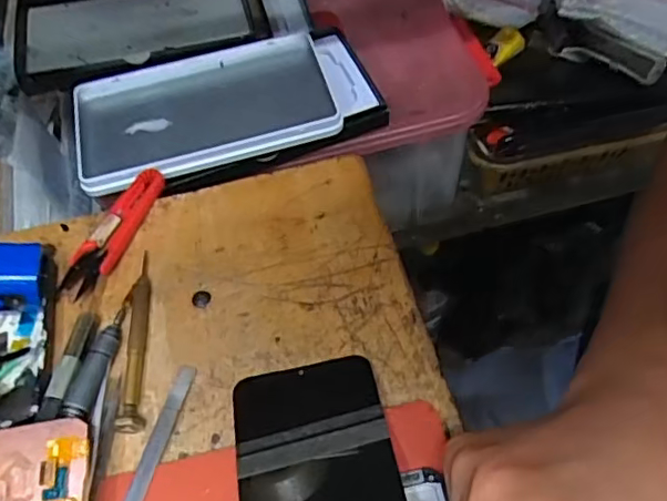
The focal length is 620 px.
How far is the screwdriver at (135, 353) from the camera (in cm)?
33.8
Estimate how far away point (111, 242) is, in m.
0.379
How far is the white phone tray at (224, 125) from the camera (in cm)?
44.3
